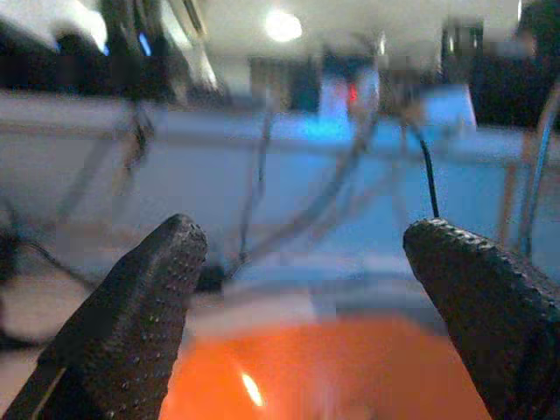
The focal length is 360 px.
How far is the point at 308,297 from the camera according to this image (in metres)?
0.46

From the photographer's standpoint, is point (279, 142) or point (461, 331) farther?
point (279, 142)

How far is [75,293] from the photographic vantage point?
1.335 ft

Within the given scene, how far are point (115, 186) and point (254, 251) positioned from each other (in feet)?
0.67

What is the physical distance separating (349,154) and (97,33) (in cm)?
39.6

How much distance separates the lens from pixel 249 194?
1.554 ft

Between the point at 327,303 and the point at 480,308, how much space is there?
387 millimetres

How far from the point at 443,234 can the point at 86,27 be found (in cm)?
58.0

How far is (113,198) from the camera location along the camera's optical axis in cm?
46.4

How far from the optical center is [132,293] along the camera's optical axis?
2.53 inches

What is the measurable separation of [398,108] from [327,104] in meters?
0.10

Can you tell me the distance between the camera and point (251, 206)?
1.566 ft

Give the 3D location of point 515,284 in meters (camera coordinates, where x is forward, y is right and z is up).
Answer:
(0.064, 0.042, -0.013)

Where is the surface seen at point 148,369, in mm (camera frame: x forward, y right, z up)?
(66, -26, -29)

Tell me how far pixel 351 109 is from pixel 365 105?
0.04 metres

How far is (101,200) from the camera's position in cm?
46.3

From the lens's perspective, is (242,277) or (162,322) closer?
(162,322)

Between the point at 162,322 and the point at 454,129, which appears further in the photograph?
the point at 454,129

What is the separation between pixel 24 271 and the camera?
0.44m

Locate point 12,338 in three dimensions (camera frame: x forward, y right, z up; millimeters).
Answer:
(301, -232, -106)

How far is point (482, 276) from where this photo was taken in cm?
7.1
